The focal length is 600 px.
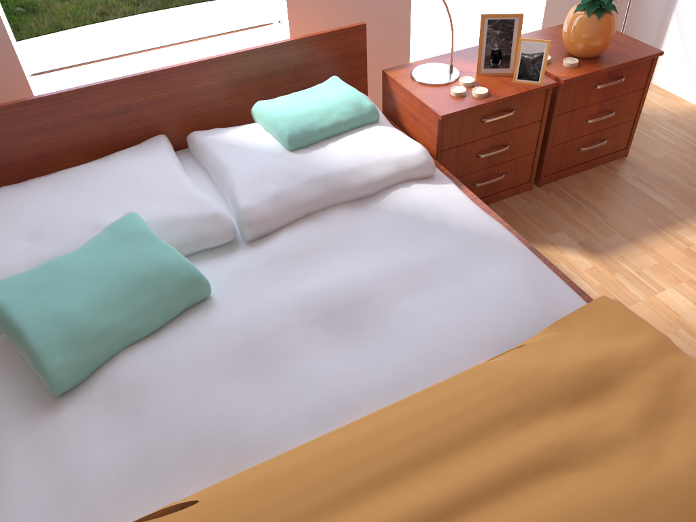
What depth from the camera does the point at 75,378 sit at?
1.23 m

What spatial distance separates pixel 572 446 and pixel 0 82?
1.91 metres

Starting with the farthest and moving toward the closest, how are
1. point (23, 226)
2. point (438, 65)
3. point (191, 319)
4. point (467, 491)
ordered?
point (438, 65)
point (23, 226)
point (191, 319)
point (467, 491)

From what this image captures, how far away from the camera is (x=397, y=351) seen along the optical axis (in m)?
1.29

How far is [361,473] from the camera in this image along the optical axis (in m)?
1.06

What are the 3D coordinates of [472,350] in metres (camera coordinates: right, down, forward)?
(0.26, 0.19, 1.28)

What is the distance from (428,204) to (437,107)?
1.23ft

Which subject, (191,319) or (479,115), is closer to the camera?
(191,319)

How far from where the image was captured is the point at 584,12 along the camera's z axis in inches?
77.7

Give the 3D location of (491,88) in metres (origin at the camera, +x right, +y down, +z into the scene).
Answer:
(0.46, -0.56, 1.93)

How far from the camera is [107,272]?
1346mm

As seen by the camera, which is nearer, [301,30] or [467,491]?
[467,491]

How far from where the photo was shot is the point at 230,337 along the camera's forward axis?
52.5 inches

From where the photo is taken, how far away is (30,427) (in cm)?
118

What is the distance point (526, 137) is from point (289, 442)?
1.40 metres

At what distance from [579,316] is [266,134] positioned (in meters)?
1.05

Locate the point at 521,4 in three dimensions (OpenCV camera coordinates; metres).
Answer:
(0.80, -1.18, 2.78)

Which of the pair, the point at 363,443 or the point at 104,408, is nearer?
the point at 363,443

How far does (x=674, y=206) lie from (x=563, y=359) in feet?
4.05

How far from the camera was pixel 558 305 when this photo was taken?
1.38 metres

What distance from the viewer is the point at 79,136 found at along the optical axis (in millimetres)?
1836

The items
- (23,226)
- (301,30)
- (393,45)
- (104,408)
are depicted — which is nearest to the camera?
(104,408)

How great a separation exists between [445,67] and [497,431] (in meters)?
1.35
